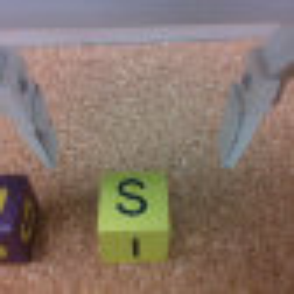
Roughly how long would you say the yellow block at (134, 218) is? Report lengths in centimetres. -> ~4.4 centimeters
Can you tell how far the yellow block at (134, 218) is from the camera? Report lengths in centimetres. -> ~17.3 centimeters
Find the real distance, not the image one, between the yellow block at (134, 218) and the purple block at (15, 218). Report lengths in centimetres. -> ~5.5 centimeters
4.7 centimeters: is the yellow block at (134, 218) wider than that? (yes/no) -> No
